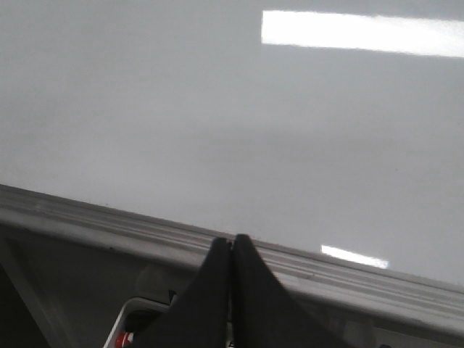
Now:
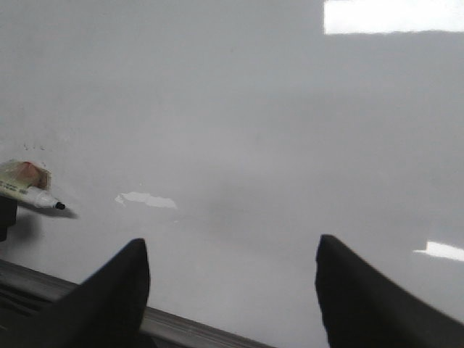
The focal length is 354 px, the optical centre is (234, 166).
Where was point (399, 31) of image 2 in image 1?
out of view
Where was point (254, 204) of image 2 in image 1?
[155, 31]
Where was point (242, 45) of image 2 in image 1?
out of view
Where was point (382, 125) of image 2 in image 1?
out of view
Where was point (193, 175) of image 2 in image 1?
out of view
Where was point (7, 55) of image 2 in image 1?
out of view
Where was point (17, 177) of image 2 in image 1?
out of view
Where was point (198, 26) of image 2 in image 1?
out of view
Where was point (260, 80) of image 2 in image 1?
out of view
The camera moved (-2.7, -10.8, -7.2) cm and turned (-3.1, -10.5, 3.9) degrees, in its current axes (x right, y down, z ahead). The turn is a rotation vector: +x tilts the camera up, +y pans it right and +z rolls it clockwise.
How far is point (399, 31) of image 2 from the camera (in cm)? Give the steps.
In image 1: out of view, so can't triangulate
Depth ≈ 23.2 cm
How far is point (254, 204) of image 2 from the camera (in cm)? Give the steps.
In image 1: (155, 31)
Lens distortion: small
With the camera's turn undone = (155, 31) rotated by (3.1, 10.5, -3.9) degrees = (211, 16)
Shift in y = 16 − 204 = -188 px
Pixels from centre = 16 − 166 = -150 px
Depth = (focal length × move down − pixels from centre × move ahead) / shift = (354 × (-10.8) − (-150) × (-7.2)) / (-188) = (-3823.2 − 1080) / (-188) = -4903.2 / (-188) = 26.1 cm
